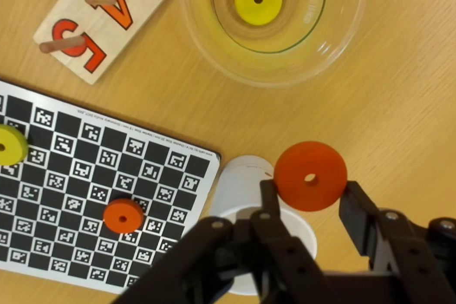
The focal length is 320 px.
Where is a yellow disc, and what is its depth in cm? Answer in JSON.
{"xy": [3, 143], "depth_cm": 27.3}
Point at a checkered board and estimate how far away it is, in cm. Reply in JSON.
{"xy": [97, 161], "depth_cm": 29.6}
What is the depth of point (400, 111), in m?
0.308
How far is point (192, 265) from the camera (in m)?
0.097
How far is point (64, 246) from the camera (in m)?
0.329
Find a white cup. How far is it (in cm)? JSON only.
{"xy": [248, 169], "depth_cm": 28.2}
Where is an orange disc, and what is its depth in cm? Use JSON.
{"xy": [309, 168], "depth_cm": 15.9}
